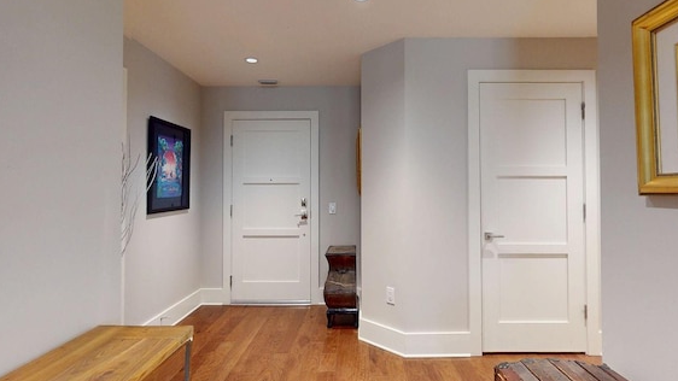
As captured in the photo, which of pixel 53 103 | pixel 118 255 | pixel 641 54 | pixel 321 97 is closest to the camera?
pixel 641 54

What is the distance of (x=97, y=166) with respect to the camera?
1.49m

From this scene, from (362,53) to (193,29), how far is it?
4.32 feet

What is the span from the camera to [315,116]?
4.05m

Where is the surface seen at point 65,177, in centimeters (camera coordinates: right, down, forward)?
(-97, -5, 133)

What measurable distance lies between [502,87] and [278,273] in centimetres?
293

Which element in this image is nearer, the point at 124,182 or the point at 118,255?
the point at 118,255

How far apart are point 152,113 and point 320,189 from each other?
178 centimetres

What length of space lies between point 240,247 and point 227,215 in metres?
0.39

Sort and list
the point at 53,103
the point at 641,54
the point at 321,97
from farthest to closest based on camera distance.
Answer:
the point at 321,97
the point at 53,103
the point at 641,54

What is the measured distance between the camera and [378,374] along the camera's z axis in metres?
2.48

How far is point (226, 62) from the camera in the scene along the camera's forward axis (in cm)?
329

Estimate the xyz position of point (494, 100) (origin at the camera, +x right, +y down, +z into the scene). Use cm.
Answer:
(119, -69, 269)

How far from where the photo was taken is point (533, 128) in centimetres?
267

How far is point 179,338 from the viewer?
1364 mm

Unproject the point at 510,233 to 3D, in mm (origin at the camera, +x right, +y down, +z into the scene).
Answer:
(1310, 324, 2696)

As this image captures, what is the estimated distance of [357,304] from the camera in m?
3.41

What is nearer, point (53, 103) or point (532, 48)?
point (53, 103)

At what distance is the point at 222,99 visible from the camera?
4.11m

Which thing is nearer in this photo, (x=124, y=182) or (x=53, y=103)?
(x=53, y=103)

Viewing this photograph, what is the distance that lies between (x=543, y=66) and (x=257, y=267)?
3.37 m

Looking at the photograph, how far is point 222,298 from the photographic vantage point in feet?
13.4

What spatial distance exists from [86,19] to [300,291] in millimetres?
3228
